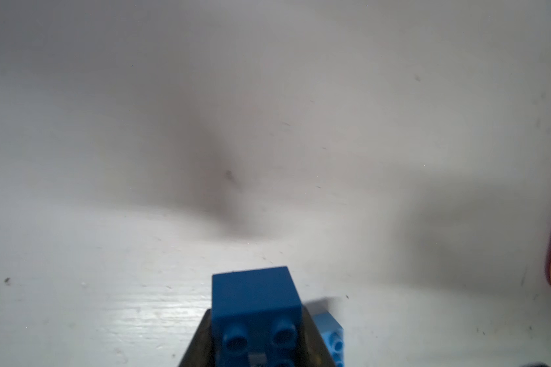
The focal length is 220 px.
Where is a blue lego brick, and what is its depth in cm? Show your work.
Position in the image: (257, 306)
Opposite edges: (211, 329), (297, 329)
Size in pixels = 297 - 211 = 86 px
Real size ~ 2.9 cm
Depth = focal length * real size / size in pixels = 220 * 2.9 / 86 = 7.4 cm
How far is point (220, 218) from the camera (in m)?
0.147
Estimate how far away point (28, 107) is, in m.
0.116
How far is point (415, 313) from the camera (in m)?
0.196
